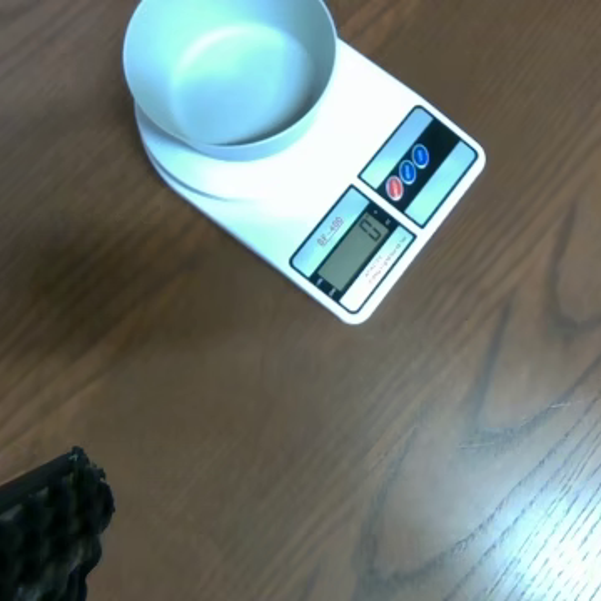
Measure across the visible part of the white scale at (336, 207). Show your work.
Physical size: about 15.2 cm
Opposite edges: (236, 236), (371, 62)
Size in pixels = sqrt((371 - 236)^2 + (236 - 62)^2) = 220 px
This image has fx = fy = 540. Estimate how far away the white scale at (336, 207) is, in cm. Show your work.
Distance from the camera = focal length * physical size / size in pixels = 540 * 15.2 / 220 = 37.3 cm
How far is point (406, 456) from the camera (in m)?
0.351
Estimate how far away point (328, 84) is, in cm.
30.2
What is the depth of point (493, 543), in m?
0.343
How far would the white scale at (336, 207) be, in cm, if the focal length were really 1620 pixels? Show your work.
Distance from the camera = focal length * physical size / size in pixels = 1620 * 15.2 / 220 = 111.9 cm
